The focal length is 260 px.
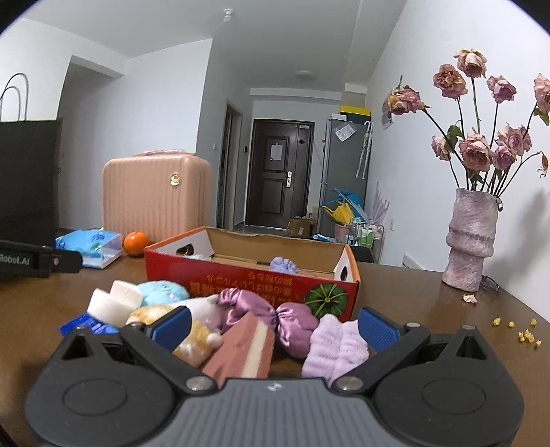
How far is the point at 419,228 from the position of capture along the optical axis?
1.302 m

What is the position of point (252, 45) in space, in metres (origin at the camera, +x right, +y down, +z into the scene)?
(-0.291, -2.577, 2.487)

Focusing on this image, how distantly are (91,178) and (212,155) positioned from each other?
1889mm

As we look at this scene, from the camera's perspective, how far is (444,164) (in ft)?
3.272

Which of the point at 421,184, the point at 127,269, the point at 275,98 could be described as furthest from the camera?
the point at 275,98

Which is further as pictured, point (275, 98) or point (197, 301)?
point (275, 98)

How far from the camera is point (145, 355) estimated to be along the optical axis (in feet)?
0.211

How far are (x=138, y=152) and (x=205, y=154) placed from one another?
89.1cm

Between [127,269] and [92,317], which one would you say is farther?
[127,269]

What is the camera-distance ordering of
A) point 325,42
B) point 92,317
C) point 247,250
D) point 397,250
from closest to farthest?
point 92,317, point 247,250, point 397,250, point 325,42

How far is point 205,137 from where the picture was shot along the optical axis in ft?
9.387

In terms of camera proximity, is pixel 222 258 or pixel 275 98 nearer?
pixel 222 258

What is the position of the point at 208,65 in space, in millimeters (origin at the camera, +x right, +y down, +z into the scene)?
(-802, -2187, 2424)

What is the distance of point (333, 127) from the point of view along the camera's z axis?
9.235 ft

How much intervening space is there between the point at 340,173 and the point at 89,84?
4.079 m

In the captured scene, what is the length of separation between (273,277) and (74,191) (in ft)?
14.059

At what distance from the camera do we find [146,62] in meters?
2.433

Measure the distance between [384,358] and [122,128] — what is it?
3.725 meters

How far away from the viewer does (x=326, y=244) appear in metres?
0.540

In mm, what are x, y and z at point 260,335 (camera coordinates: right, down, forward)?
(-12, 71, 201)

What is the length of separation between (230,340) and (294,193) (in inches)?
187.36

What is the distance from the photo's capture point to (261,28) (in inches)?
81.15

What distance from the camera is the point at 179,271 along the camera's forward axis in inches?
14.39
